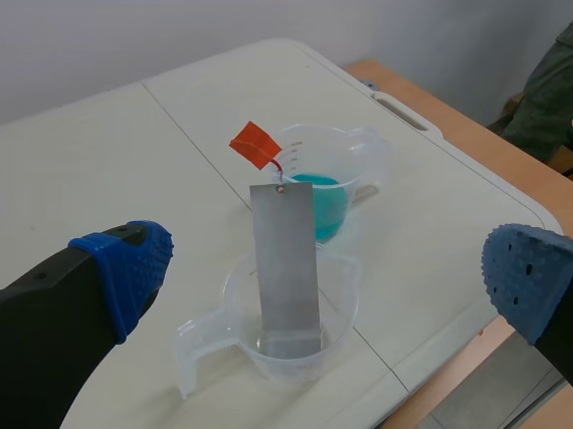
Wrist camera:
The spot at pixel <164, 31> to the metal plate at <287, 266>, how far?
544 mm.

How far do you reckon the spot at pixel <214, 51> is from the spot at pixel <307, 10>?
195 mm.

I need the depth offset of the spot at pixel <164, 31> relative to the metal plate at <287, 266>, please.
374 mm.

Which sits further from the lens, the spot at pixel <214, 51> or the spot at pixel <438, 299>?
The spot at pixel <214, 51>.

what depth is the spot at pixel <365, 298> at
355 mm.

